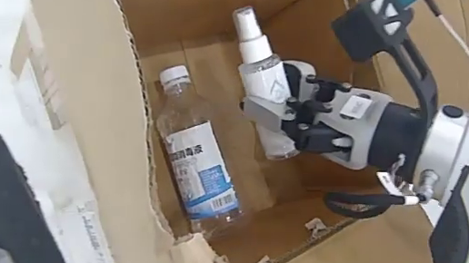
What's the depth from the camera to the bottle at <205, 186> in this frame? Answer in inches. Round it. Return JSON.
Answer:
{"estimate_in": 17}
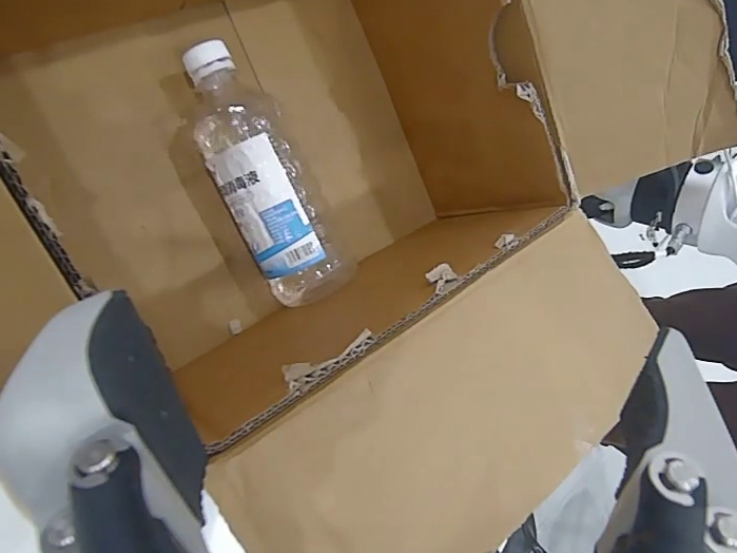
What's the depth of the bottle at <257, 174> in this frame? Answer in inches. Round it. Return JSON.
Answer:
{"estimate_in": 13}
